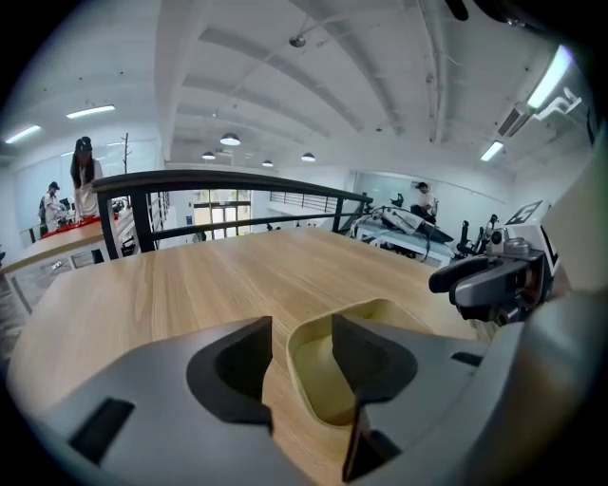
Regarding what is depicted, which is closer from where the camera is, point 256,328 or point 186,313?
point 256,328

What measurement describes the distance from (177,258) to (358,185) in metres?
6.453

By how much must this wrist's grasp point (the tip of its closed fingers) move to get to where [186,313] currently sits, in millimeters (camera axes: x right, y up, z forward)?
(-207, -64, 84)

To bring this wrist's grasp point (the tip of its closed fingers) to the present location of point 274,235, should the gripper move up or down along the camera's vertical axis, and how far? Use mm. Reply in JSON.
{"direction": "up", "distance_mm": 97}

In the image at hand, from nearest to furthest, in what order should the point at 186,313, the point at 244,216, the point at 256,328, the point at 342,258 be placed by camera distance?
1. the point at 256,328
2. the point at 186,313
3. the point at 342,258
4. the point at 244,216

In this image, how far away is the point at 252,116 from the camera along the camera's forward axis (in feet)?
11.922

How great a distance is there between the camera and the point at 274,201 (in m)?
8.018

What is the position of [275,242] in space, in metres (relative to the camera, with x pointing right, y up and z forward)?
(-0.109, 0.012, 0.558)

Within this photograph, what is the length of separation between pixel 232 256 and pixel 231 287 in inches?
5.73

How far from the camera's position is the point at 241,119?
3716mm

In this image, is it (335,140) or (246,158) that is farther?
(246,158)

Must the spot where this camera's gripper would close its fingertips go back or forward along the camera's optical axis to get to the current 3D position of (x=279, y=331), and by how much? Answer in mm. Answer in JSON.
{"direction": "forward", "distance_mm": 92}

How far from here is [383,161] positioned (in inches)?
171.15

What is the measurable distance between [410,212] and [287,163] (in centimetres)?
710.5

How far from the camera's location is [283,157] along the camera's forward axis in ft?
21.768

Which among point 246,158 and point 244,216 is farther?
point 244,216

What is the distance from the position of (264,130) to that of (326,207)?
13.275 feet

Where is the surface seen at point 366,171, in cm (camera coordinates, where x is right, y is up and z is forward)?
(246.8, 290.6, 500.0)

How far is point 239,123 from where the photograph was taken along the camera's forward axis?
12.658ft

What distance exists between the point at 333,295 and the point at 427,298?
266 mm

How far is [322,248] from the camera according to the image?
1.835 ft

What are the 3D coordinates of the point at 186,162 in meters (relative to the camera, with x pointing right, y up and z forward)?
(-4.887, 3.497, 4.594)

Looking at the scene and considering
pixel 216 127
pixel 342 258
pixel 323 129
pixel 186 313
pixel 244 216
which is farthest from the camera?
pixel 244 216

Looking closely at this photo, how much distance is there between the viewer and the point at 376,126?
3711 millimetres

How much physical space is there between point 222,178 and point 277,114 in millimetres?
5001

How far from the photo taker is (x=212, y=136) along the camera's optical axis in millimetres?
4416

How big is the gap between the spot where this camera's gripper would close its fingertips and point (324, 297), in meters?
0.193
